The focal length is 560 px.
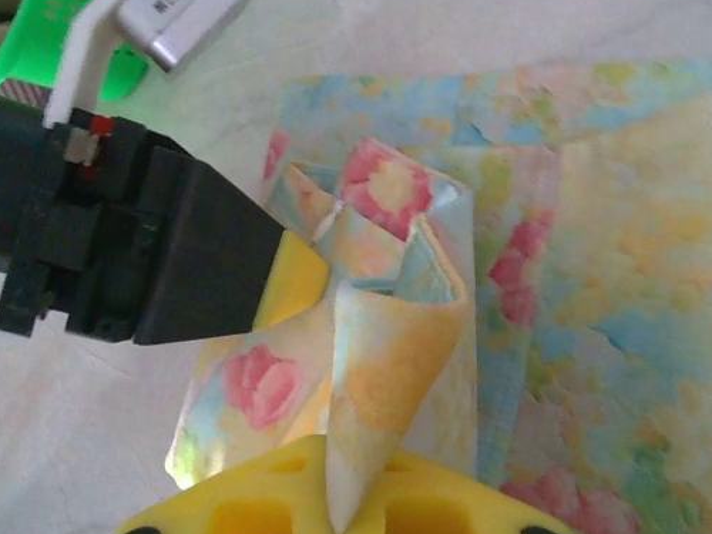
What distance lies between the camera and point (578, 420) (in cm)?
17.3

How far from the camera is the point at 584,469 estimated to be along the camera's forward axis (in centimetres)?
16.8

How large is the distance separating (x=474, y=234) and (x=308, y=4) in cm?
18.4

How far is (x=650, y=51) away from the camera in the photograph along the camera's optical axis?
0.191 m

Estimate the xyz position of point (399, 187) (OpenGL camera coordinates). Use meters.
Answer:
(0.016, 0.030, -0.209)

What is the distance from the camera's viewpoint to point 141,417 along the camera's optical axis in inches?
12.40

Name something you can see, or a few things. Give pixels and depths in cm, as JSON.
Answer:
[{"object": "skirt", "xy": [621, 341], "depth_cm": 17.4}]

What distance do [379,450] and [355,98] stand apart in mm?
223

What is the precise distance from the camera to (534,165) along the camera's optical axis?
0.206 meters

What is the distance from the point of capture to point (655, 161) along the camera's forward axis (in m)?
0.182

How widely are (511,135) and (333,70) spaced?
0.112 m

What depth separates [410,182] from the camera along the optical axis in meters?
0.207

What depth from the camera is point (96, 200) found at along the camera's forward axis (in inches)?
6.24

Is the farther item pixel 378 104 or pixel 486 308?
pixel 378 104

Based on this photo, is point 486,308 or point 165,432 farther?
point 165,432

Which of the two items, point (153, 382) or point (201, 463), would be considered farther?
point (153, 382)

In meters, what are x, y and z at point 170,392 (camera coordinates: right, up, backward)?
(-0.102, -0.069, -0.304)

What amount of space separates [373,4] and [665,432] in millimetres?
226
